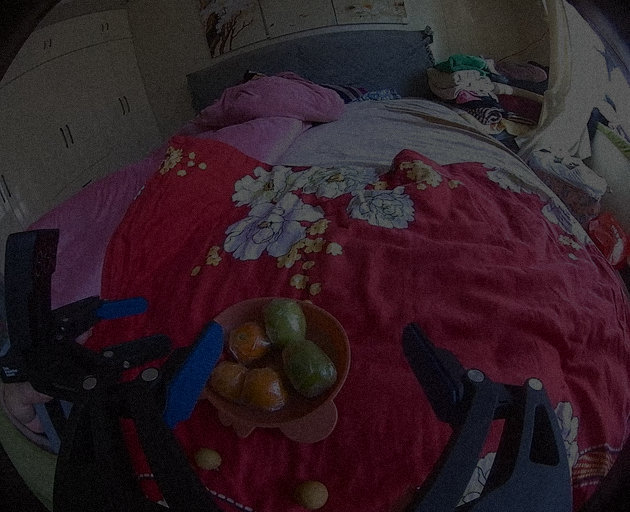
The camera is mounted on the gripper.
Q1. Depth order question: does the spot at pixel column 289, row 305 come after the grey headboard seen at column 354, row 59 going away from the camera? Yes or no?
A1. No.

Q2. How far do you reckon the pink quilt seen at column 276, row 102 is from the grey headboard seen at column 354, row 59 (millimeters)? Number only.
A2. 1226

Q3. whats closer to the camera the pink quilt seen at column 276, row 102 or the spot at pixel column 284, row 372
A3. spot at pixel column 284, row 372

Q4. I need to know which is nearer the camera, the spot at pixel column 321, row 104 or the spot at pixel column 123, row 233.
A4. spot at pixel column 123, row 233

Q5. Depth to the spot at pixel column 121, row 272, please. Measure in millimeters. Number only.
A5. 332

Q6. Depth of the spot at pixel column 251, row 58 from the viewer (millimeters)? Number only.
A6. 1434

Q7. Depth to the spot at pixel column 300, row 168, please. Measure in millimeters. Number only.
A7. 519

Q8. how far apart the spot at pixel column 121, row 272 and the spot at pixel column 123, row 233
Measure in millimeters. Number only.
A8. 69

